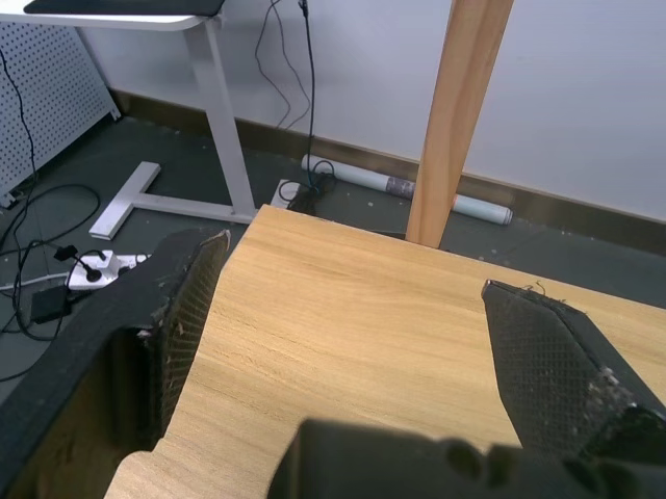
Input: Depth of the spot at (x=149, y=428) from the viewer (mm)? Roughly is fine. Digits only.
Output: 69
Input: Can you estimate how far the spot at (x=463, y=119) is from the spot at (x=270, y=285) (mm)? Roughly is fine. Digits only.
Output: 156
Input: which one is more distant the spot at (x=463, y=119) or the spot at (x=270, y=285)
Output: spot at (x=270, y=285)
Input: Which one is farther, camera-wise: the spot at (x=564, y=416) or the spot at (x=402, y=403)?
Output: spot at (x=402, y=403)
